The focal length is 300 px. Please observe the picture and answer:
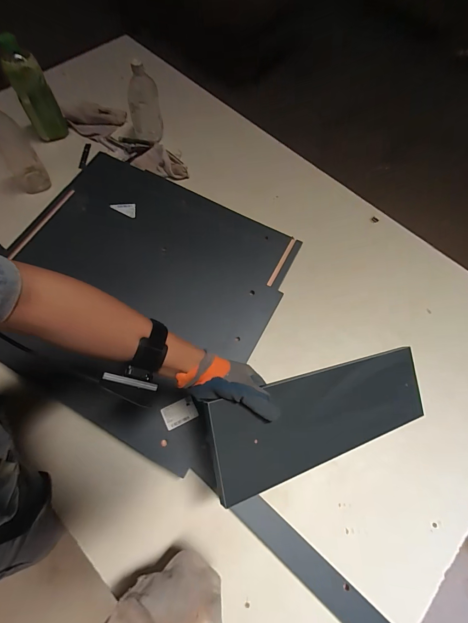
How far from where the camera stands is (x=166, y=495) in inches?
20.88

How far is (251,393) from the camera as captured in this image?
0.398 metres

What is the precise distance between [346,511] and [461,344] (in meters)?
0.460

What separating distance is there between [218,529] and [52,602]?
104.8 centimetres

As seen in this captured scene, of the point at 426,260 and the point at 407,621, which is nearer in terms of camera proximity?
the point at 407,621

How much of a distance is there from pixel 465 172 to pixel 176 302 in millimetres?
1458

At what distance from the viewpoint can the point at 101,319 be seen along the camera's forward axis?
32.5cm

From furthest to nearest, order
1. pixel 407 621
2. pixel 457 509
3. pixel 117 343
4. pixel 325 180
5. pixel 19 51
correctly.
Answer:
pixel 325 180, pixel 19 51, pixel 457 509, pixel 407 621, pixel 117 343

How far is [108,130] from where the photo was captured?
2.977 ft

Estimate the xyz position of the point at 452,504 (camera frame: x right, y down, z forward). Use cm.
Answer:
(40.9, 36.3, 56.4)

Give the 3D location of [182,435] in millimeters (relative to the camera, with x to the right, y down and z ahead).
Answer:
(-94, 223, 529)

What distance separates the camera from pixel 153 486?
53.5 cm

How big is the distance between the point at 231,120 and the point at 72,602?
5.851 feet

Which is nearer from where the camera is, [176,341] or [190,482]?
[176,341]

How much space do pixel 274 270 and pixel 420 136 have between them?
3.920 ft

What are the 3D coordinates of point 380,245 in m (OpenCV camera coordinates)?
(0.388, -0.174, 0.826)

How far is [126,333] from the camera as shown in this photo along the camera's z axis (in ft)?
1.112

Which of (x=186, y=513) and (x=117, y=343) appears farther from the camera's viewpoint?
(x=186, y=513)

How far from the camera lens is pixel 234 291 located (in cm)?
65.2

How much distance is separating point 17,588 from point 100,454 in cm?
102.5

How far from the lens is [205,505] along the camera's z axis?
52.6 centimetres

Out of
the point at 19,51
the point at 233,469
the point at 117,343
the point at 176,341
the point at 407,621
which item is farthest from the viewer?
the point at 19,51

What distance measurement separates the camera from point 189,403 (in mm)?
543
